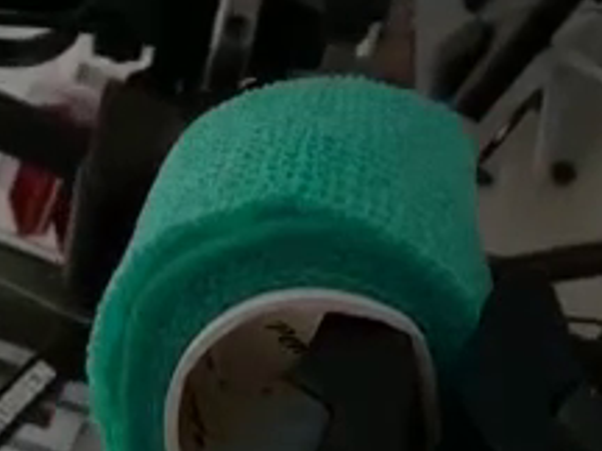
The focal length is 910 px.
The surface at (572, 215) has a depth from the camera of 240.1 centimeters.
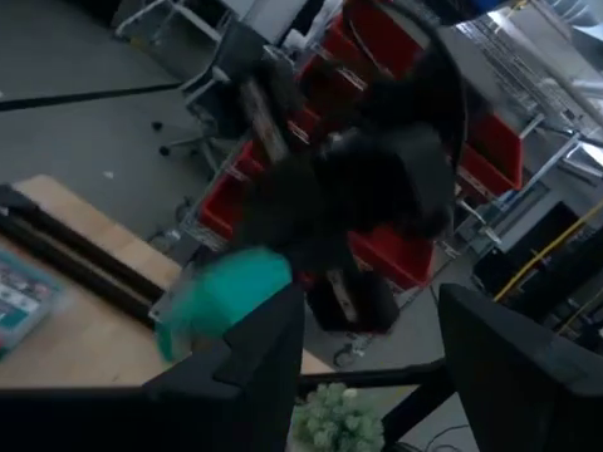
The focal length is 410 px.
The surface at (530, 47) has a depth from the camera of 396.3 centimeters.
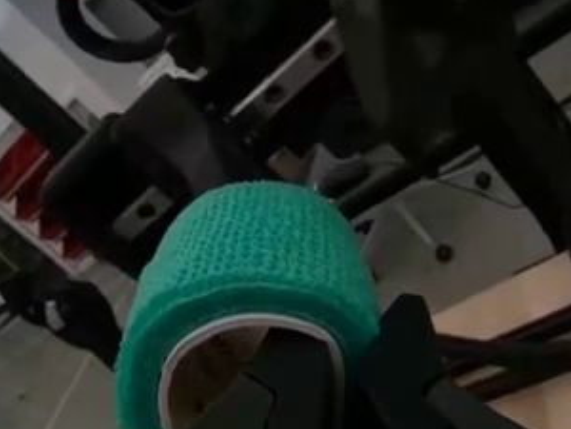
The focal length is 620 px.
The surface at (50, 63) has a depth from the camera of 472.8 centimeters.
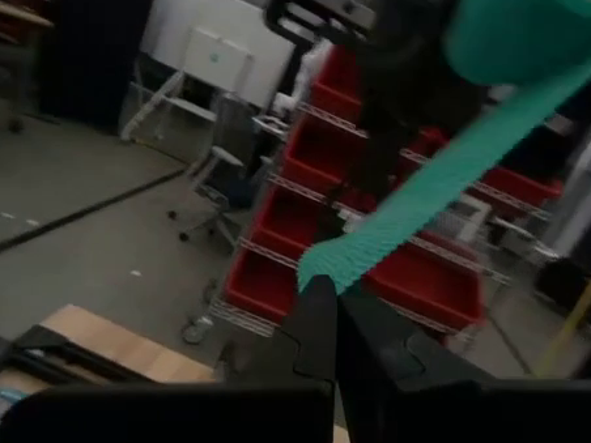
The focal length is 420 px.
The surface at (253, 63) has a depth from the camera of 476.3 centimeters.
